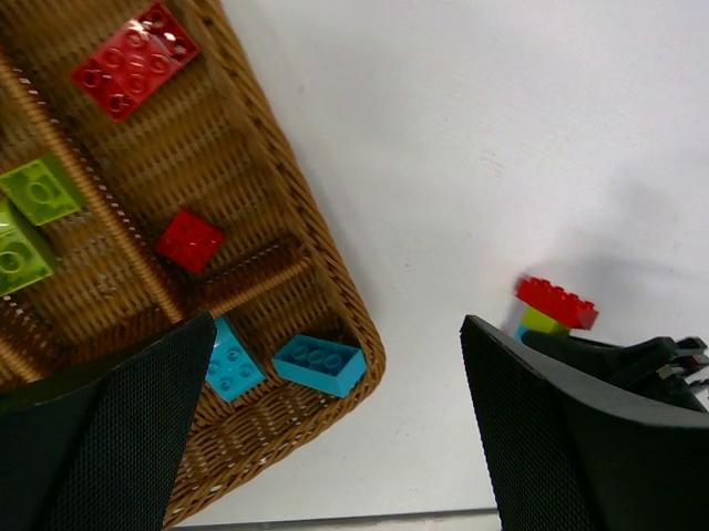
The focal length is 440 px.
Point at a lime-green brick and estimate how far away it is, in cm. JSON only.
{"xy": [40, 188], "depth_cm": 23.8}
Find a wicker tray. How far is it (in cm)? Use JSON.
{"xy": [205, 148], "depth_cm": 28.0}
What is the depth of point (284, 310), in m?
0.339
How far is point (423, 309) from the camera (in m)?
0.396
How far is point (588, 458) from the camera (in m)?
0.069
